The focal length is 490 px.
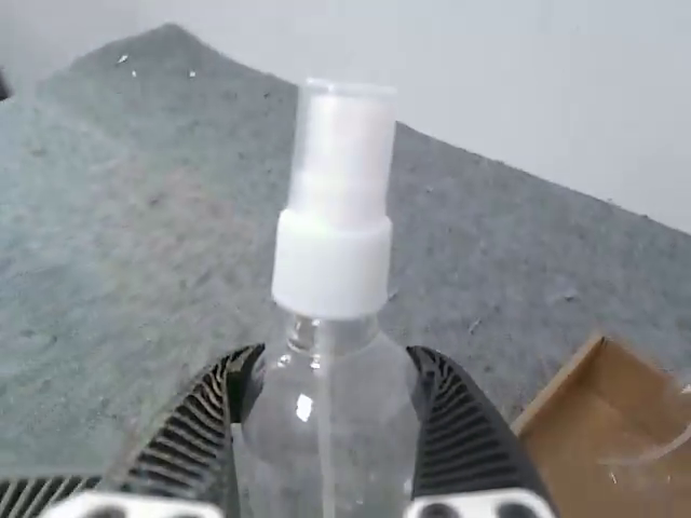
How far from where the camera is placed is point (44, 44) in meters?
0.850

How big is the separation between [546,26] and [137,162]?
372mm

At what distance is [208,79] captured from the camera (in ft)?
1.838

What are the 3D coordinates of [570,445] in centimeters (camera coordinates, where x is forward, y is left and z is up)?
(28.6, -12.6, -10.9)

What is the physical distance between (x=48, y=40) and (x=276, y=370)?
97.8 centimetres

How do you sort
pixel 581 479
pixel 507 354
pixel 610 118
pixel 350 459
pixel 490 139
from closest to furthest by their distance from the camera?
pixel 350 459, pixel 581 479, pixel 507 354, pixel 610 118, pixel 490 139

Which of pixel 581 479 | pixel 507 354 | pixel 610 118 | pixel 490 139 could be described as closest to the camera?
pixel 581 479

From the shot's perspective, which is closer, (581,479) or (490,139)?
(581,479)

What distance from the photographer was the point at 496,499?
0.075 metres

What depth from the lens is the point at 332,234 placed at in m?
0.089

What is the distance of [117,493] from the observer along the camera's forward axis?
0.068 meters

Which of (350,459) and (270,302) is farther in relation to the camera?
(270,302)

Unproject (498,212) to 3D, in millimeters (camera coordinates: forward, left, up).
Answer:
(416, -122, 41)

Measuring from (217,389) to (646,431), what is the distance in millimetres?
286

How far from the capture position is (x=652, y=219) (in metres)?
0.411

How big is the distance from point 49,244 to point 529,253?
38.6 centimetres

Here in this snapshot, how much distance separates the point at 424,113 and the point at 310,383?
42.2 cm

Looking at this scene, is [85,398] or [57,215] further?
[57,215]

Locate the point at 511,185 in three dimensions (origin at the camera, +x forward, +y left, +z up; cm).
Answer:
(43.9, -14.0, 6.7)

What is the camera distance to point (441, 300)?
35.6 cm

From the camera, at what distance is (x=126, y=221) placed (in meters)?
0.411

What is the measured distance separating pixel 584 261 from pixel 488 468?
339 millimetres

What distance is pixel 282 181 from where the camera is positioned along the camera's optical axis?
0.442 meters
